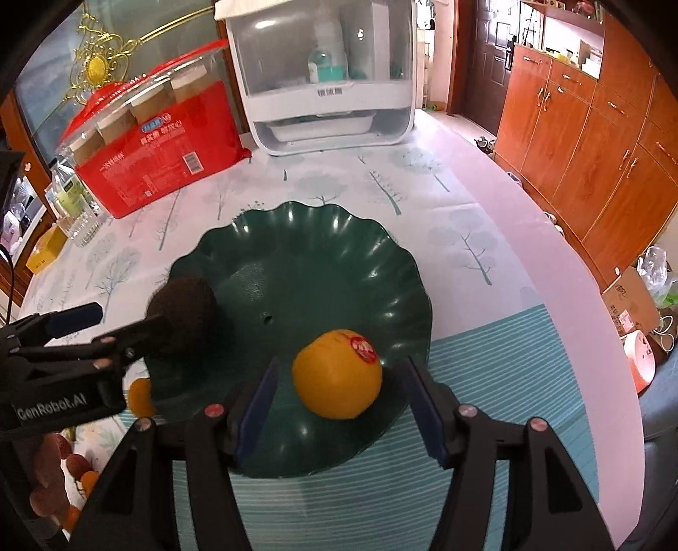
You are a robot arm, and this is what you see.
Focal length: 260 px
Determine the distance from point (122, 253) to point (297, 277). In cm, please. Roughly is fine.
About 30 cm.

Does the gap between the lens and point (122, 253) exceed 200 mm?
Yes

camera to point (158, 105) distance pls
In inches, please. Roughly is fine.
Its depth is about 9 in.

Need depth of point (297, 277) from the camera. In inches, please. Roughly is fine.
Maybe 9 in.

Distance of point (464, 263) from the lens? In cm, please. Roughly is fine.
Maybe 23 cm.

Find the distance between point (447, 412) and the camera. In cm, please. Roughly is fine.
Point (447, 412) sits about 8 cm away.

